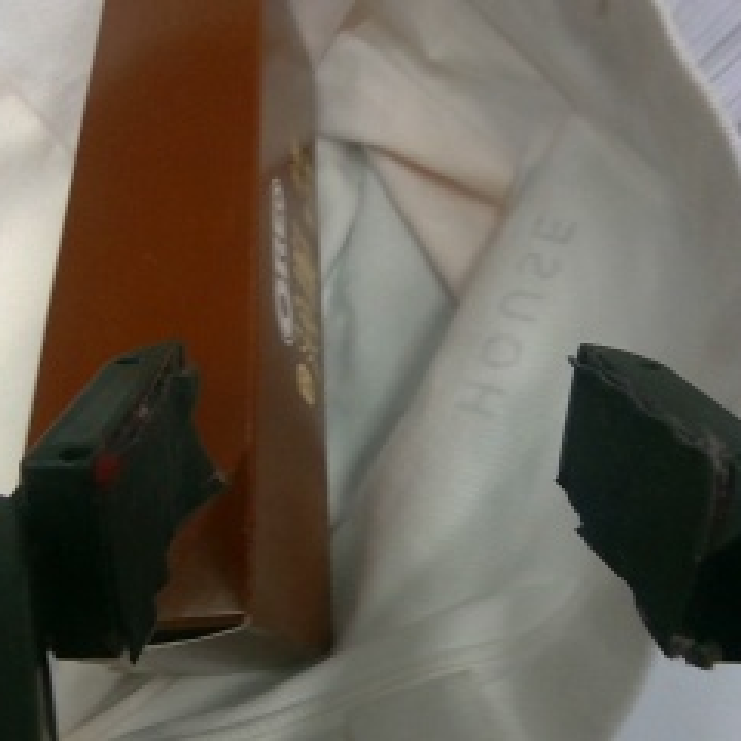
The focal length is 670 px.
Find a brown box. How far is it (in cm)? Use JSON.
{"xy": [189, 254], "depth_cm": 13.9}
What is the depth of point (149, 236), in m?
0.144
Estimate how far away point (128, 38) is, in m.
0.178
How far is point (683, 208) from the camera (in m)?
0.142
